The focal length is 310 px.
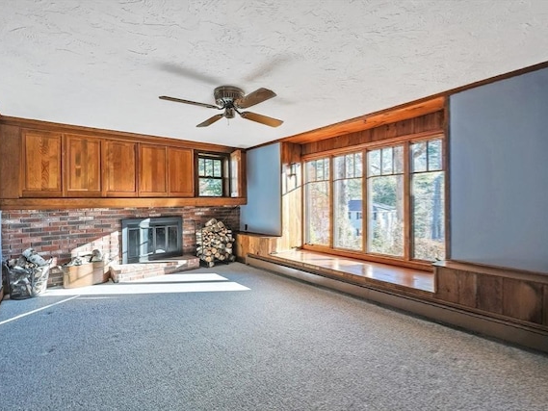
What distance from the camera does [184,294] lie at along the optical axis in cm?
416

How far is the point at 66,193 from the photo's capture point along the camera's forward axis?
4.45 meters

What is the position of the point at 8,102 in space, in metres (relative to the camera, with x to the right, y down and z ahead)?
(-2.94, -1.14, 3.41)

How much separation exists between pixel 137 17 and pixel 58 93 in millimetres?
1874

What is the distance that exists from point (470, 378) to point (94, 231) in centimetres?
517

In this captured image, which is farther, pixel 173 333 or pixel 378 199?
pixel 378 199

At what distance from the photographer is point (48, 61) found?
2439 millimetres

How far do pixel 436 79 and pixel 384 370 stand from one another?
8.53 ft

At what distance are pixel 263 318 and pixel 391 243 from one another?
7.14 ft

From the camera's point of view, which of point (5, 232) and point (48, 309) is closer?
point (48, 309)

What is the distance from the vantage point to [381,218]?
4.51 metres

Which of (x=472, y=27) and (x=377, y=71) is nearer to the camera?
(x=472, y=27)

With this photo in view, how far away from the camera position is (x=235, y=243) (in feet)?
21.0

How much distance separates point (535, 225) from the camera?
270cm

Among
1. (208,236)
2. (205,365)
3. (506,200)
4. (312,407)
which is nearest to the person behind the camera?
(312,407)

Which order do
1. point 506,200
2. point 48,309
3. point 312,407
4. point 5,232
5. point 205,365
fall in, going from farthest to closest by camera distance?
point 5,232, point 48,309, point 506,200, point 205,365, point 312,407

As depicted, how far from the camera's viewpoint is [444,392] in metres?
2.02

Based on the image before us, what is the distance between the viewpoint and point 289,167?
5.70m

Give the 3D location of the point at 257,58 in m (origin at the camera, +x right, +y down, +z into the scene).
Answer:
(-0.13, -1.16, 2.44)

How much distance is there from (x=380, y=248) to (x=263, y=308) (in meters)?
2.00

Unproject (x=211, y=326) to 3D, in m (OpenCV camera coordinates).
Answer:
(-0.62, 1.21, 3.08)

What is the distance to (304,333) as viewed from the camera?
9.54 feet

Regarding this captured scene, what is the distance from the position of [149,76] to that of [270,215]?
356 cm
